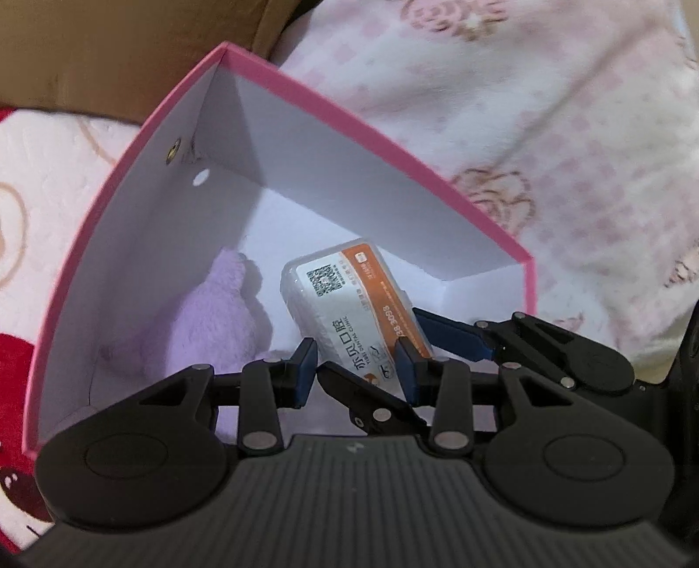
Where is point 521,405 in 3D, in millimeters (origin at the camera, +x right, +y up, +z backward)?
(42, -31, -69)

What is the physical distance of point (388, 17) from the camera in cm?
14.8

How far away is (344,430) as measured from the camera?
244 mm

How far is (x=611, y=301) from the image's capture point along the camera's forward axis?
31.0 centimetres

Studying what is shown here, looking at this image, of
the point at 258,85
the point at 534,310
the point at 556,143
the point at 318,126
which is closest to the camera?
the point at 258,85

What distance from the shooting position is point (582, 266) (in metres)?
0.283

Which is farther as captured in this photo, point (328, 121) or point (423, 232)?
point (423, 232)

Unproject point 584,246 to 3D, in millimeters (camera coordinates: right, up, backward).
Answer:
(234, 34, -264)

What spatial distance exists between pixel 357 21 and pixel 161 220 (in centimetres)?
18.3

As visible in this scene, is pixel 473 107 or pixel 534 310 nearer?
pixel 473 107

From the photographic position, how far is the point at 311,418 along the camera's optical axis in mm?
232

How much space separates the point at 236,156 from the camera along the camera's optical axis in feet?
0.689

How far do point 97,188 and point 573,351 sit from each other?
0.310 m

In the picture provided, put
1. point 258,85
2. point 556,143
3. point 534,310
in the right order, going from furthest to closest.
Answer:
point 534,310 > point 556,143 > point 258,85

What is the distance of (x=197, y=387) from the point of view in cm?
8.0

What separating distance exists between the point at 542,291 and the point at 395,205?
19.5 centimetres

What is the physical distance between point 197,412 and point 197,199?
0.604 feet

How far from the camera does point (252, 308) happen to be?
223 mm

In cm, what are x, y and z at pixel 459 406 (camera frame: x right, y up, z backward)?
(2.7, -3.0, -7.4)

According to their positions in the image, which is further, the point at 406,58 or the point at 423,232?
the point at 423,232

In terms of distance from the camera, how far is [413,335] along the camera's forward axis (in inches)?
7.00

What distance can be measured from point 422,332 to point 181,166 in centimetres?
19.4

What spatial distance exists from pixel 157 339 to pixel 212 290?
0.147 feet
